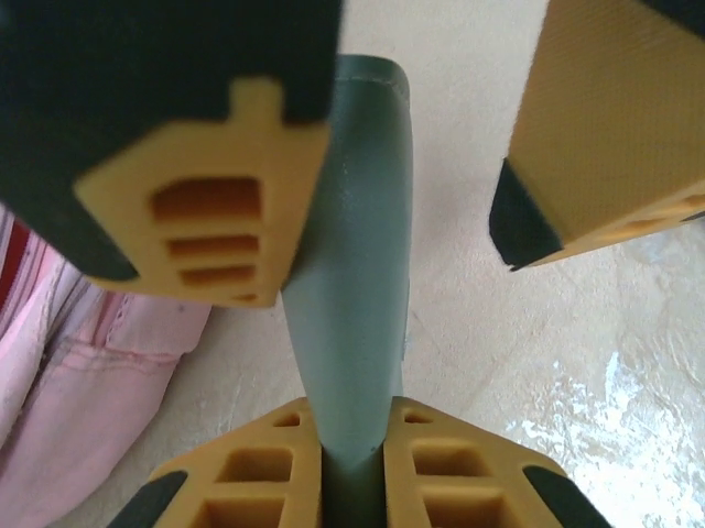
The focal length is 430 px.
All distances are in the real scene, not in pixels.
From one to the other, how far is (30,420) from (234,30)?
158mm

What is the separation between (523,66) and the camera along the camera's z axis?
0.658 ft

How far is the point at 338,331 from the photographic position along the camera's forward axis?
0.07m

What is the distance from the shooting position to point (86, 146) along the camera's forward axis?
0.03 metres

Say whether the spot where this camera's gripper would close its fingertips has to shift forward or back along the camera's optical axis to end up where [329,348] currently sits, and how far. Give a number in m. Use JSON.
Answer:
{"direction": "back", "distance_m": 0.027}

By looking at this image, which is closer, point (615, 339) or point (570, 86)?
point (570, 86)

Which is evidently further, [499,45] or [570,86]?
[499,45]

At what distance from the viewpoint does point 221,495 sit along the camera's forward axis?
0.06 meters

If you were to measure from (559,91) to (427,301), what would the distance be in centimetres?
12.3

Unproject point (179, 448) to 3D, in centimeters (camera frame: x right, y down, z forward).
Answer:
(-7.1, 7.8, 17.8)

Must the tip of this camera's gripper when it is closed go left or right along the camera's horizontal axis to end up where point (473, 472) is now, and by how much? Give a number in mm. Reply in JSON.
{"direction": "right", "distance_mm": 20}

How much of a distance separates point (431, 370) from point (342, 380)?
0.11m

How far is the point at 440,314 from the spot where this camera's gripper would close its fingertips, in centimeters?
9.0

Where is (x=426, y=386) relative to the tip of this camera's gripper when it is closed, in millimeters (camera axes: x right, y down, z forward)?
(30, 15, 73)

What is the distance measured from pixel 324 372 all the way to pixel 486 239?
0.428 ft

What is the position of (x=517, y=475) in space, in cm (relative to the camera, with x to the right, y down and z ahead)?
(2.4, 3.1, 6.1)

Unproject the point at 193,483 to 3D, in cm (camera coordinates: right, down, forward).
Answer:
(-2.2, 3.2, 6.1)

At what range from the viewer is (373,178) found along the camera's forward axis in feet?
0.21

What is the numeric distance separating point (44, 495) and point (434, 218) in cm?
18.5

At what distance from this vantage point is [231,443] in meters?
0.07

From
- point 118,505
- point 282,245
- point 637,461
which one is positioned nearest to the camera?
point 282,245

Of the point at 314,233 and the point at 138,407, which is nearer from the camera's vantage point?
the point at 314,233

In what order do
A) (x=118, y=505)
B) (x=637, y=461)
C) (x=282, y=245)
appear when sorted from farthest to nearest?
(x=118, y=505) → (x=637, y=461) → (x=282, y=245)

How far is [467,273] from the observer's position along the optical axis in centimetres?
17.7

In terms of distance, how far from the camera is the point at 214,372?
0.608 ft

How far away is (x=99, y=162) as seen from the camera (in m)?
0.03
